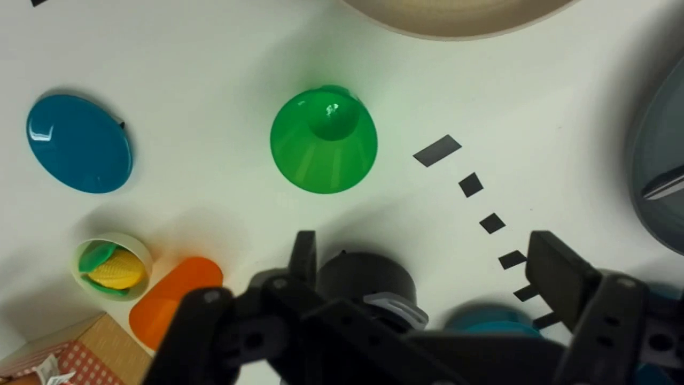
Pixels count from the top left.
(1) I need the width of the green cup. (Unit: cm) Round it.
Solution: 9
(2) What is the Euclidean distance between the blue disc at (80, 144) and the green cup at (324, 160)? (Unit: cm) Round it.
Solution: 23
(3) How far does the blue disc lie from the point of view of this shot? (Unit: cm) Round it.
Solution: 36
